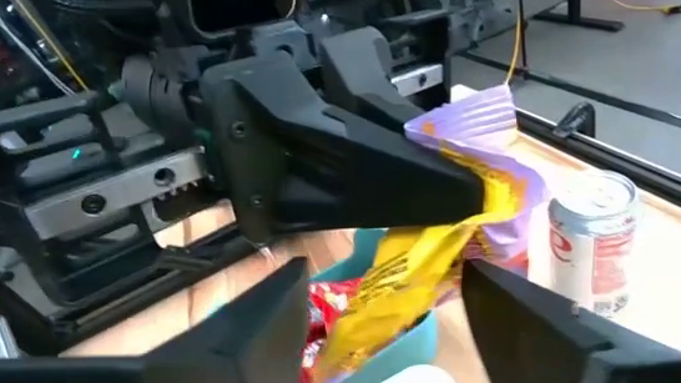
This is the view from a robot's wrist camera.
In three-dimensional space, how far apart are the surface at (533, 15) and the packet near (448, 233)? About 364.7 cm.
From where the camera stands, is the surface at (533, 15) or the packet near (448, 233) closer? The packet near (448, 233) is closest.
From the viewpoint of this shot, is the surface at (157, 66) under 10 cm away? no
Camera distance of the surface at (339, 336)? I'd estimate 10.3 cm.
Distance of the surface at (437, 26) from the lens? The camera is 18.2 cm from the surface at (437, 26).
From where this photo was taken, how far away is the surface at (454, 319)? Close to 39.2 cm.
